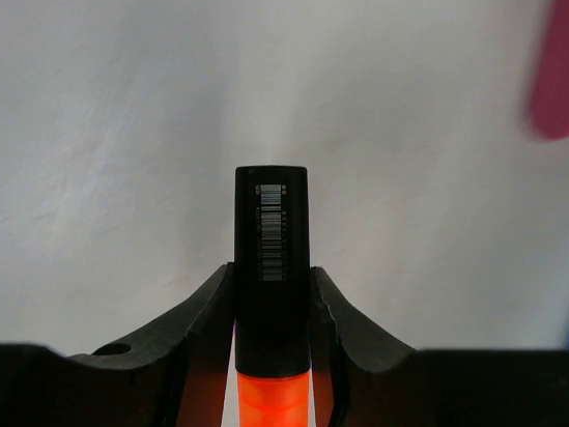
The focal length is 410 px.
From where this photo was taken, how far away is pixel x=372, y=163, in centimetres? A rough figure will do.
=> 21 centimetres
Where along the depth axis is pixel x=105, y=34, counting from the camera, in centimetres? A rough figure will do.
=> 18 centimetres
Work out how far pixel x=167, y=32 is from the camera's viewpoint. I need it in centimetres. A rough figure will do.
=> 19 centimetres
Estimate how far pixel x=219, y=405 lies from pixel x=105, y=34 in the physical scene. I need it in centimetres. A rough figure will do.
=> 16 centimetres
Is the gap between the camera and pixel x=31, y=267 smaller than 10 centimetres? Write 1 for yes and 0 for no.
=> 0
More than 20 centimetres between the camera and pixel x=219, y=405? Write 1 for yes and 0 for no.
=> 0
